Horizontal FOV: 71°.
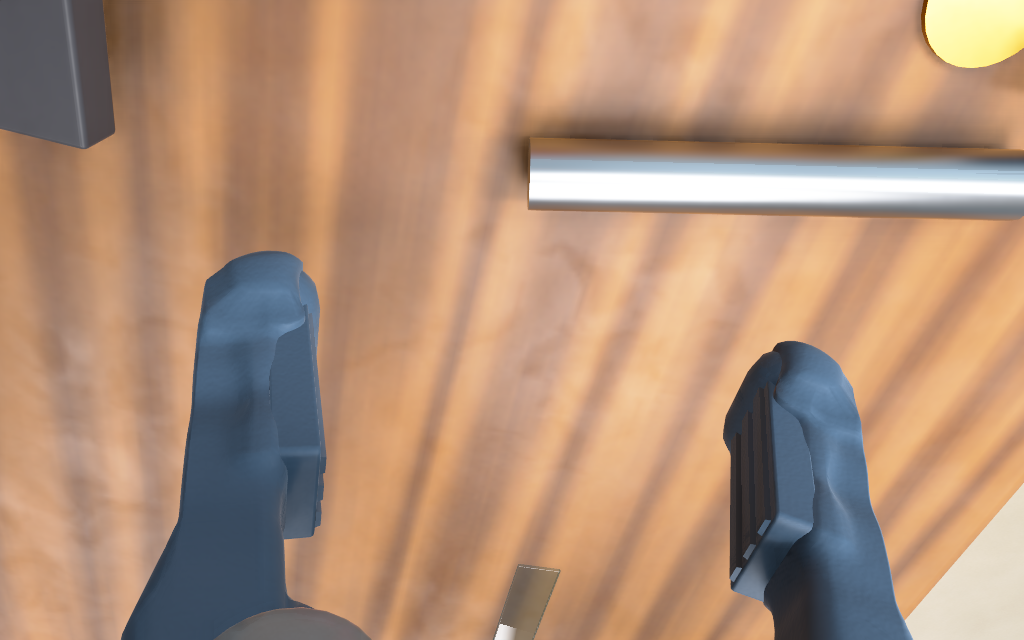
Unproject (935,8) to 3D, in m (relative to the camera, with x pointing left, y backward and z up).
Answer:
(-0.142, -0.243, 0.104)

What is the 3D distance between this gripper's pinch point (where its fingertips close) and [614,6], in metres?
0.168

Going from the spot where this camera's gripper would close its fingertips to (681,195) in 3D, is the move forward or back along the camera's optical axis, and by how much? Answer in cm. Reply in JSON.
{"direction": "forward", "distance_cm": 13.3}

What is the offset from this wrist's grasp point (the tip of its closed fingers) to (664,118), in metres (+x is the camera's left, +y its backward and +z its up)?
(-0.052, -0.144, 0.079)

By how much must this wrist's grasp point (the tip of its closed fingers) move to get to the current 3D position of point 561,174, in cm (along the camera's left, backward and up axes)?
(-1.4, -12.9, 5.6)

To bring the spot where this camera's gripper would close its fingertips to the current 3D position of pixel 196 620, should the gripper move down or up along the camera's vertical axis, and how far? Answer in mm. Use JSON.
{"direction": "down", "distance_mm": 22}

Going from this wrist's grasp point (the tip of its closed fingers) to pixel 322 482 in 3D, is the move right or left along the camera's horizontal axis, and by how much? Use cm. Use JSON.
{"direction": "left", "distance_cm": 2.7}

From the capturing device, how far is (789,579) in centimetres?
9.2

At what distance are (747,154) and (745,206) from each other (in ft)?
0.060

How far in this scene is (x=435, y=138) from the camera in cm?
27.1

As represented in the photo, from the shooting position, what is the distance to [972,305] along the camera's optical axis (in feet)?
1.028

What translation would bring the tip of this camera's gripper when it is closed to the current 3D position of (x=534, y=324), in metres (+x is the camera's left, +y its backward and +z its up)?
(-0.006, -0.195, 0.003)

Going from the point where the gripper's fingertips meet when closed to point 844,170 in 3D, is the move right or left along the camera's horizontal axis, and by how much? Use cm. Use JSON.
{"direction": "right", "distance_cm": 11.3}

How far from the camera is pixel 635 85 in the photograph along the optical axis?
0.260m

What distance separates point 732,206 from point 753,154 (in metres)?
0.019

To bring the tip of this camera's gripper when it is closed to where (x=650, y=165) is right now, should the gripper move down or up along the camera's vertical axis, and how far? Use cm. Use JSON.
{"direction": "up", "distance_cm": 5.9}

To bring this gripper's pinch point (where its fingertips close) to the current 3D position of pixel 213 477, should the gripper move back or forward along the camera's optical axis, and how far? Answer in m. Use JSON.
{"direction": "back", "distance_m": 0.044}

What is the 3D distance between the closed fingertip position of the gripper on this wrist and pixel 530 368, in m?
0.210

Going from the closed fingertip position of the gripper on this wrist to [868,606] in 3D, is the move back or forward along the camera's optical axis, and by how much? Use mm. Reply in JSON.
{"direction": "back", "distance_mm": 40}

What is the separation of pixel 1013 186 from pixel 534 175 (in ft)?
0.554
